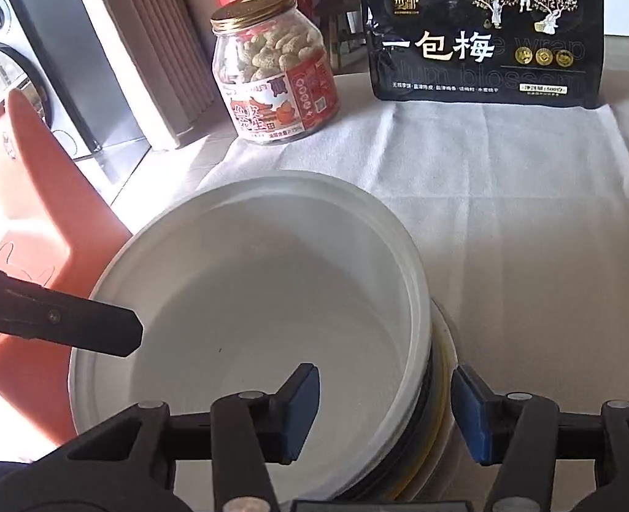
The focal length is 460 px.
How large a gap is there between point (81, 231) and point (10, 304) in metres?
0.59

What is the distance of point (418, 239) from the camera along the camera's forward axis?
0.34 m

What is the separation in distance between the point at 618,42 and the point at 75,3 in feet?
5.97

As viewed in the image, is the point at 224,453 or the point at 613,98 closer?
the point at 224,453

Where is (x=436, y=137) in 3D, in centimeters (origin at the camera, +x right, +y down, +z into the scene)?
(11.3, -11.3, 41.2)

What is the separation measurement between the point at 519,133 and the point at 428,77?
4.34 inches

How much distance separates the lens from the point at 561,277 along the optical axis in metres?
0.28

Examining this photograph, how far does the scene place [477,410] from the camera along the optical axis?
0.296 feet

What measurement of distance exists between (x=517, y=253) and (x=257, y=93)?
286 mm

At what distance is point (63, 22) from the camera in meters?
1.20

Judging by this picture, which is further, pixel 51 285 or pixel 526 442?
pixel 51 285

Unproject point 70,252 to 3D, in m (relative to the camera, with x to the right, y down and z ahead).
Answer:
(-0.377, -0.007, 0.632)

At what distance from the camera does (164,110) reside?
133.4 centimetres

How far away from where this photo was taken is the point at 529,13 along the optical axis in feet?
1.16

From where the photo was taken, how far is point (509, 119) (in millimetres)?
403

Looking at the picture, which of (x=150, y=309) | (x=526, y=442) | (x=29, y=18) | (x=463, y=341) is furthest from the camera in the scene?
(x=29, y=18)

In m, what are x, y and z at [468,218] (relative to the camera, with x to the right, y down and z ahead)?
(0.117, -0.029, 0.335)

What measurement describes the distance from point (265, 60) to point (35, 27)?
4.521 ft

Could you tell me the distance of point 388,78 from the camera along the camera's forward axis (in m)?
0.46

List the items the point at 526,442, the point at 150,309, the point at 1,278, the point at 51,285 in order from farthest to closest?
1. the point at 51,285
2. the point at 150,309
3. the point at 1,278
4. the point at 526,442

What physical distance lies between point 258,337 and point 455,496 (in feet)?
0.45

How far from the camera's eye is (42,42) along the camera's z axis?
1.27 metres

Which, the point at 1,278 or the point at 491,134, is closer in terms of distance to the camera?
the point at 1,278
